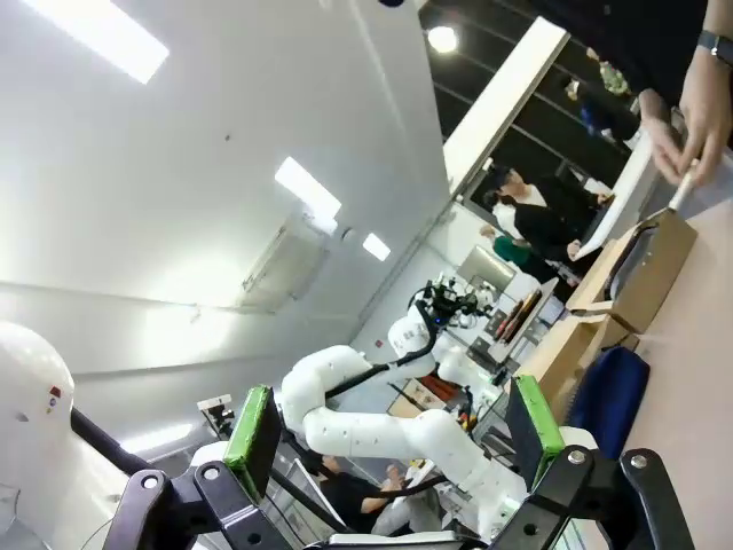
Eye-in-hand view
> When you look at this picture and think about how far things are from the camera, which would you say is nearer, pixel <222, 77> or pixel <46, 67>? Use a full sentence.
Between pixel <222, 77> and pixel <46, 67>, the one that comes first in depth is pixel <46, 67>.
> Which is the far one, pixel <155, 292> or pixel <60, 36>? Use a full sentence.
Between pixel <155, 292> and pixel <60, 36>, the greater distance from the camera belongs to pixel <155, 292>.
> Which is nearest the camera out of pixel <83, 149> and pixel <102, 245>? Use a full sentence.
Of pixel <83, 149> and pixel <102, 245>, the one in front from the camera's view is pixel <83, 149>.
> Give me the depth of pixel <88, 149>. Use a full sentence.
Looking through the camera, pixel <88, 149> is about 1.43 meters away.
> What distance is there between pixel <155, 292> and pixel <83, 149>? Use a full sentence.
Measured point to point, pixel <155, 292> and pixel <83, 149> are 1.08 meters apart.
